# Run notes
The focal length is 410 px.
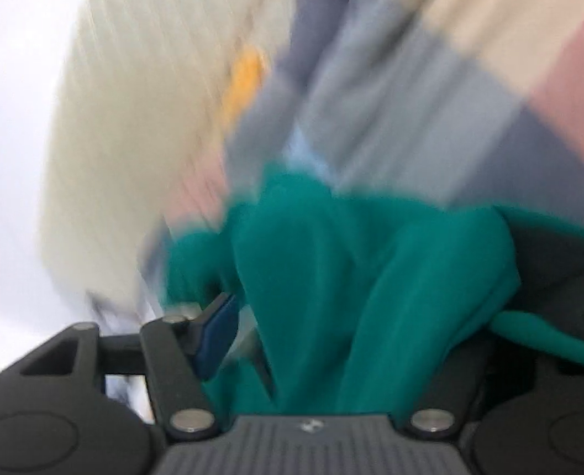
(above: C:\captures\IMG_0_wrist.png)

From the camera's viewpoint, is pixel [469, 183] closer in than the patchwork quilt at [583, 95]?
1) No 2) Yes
1) No
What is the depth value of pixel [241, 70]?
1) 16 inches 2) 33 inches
2) 33 inches
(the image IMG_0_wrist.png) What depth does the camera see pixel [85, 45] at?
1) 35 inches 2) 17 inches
1) 35 inches
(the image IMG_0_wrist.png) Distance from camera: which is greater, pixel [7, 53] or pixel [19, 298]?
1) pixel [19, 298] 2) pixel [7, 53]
1) pixel [19, 298]
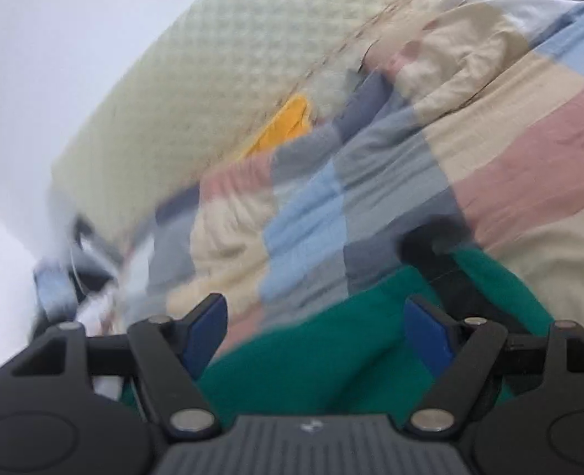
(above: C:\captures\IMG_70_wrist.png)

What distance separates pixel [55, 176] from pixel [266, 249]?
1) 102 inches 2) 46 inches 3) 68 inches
2) 46 inches
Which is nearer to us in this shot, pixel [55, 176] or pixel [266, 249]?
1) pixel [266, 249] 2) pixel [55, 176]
1) pixel [266, 249]
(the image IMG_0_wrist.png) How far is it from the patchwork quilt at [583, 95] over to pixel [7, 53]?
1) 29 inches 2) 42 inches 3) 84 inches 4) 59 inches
4) 59 inches
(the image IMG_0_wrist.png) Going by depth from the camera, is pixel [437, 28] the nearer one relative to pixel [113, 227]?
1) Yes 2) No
1) Yes
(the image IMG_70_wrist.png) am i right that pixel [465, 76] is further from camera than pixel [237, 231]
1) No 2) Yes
1) No
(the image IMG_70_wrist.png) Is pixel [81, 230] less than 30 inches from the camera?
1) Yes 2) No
2) No
